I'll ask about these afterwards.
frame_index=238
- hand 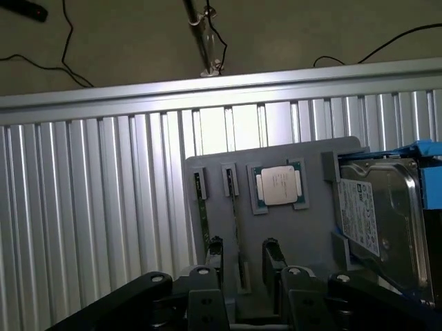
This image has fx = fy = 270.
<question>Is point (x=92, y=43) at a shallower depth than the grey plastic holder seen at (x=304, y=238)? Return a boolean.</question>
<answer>False</answer>
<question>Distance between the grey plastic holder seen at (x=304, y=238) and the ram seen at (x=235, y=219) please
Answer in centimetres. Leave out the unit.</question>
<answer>8.3</answer>
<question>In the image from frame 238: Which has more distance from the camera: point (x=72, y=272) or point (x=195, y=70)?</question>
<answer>point (x=195, y=70)</answer>
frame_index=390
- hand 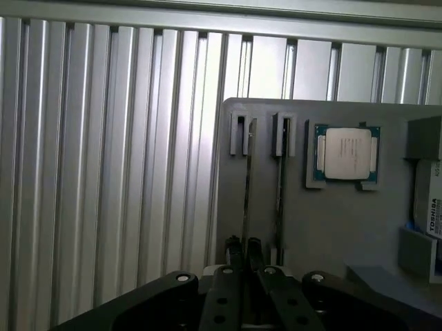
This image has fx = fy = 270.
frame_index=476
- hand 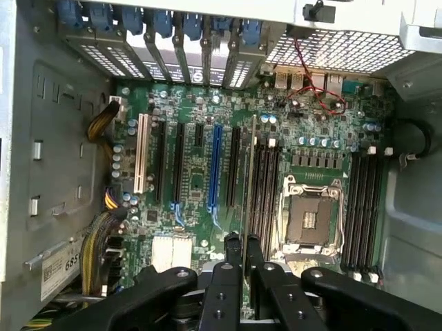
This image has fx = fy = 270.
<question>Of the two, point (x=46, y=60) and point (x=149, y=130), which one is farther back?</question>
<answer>point (x=149, y=130)</answer>
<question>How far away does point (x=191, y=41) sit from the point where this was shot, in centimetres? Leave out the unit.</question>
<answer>19.6</answer>
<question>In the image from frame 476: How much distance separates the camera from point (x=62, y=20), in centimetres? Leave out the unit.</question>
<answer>18.0</answer>
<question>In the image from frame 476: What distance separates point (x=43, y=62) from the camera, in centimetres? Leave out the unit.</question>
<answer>17.8</answer>
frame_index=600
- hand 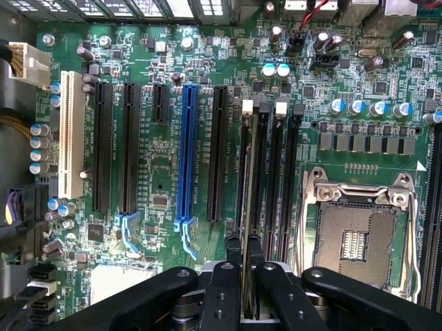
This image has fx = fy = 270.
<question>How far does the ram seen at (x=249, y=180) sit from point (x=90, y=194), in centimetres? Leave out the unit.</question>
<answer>11.6</answer>
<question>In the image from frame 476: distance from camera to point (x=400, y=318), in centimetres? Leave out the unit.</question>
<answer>7.5</answer>
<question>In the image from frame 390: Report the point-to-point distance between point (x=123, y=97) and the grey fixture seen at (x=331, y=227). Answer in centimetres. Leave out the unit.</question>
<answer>21.8</answer>
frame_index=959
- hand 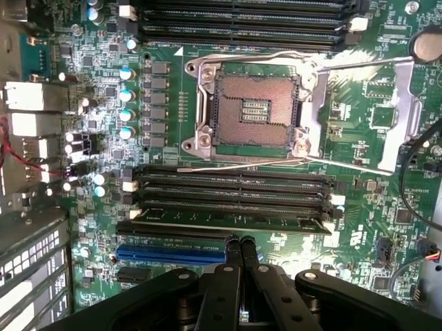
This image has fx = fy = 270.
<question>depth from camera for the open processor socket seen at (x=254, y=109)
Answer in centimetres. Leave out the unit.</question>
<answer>19.4</answer>
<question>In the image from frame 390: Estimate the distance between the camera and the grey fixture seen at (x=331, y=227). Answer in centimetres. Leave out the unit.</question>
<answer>23.7</answer>
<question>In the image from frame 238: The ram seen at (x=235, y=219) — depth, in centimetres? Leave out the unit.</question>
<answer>31.5</answer>
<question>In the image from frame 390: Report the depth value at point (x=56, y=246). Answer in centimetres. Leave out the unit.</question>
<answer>25.0</answer>
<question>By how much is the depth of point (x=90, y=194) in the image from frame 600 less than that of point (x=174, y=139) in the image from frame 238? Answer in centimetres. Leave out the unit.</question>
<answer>13.3</answer>
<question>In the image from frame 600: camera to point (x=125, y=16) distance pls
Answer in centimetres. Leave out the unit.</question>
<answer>17.9</answer>
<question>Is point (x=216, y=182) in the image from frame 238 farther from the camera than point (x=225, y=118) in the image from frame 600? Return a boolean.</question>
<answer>True</answer>
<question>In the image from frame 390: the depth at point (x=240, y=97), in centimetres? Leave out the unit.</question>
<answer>23.7</answer>
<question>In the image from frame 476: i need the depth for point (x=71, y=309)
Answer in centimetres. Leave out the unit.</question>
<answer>24.8</answer>
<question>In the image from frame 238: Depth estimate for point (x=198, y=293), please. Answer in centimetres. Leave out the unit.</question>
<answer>9.0</answer>
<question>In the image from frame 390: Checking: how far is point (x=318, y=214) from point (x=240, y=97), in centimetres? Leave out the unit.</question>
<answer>12.2</answer>
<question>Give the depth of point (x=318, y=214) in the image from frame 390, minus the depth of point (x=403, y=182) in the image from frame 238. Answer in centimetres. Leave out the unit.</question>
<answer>5.9</answer>
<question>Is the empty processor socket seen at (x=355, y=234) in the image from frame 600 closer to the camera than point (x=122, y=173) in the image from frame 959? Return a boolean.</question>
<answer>True</answer>
